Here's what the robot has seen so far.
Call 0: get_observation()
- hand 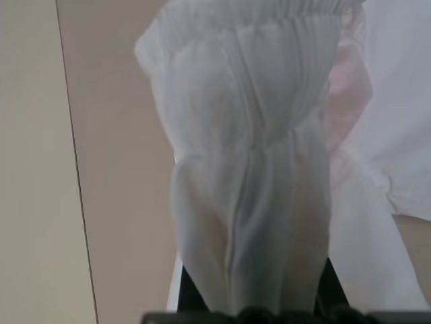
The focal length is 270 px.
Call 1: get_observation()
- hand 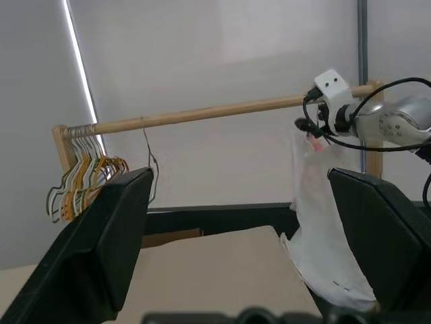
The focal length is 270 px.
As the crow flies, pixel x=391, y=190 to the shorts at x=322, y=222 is 55.6 cm.
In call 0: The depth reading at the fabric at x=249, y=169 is 9.5 cm.
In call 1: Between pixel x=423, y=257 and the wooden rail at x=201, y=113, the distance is 64.2 cm.
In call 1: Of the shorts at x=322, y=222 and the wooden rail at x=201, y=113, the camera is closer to the shorts.
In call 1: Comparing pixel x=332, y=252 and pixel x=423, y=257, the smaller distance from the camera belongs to pixel x=423, y=257.
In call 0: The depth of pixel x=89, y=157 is 26.6 cm.
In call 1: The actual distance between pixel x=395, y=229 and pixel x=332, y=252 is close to 56.8 cm.
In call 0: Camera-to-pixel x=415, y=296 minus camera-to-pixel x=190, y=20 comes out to 4.6 cm.
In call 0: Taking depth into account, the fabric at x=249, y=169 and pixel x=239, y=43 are 4.5 cm apart.
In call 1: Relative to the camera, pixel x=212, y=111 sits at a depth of 67.1 cm.
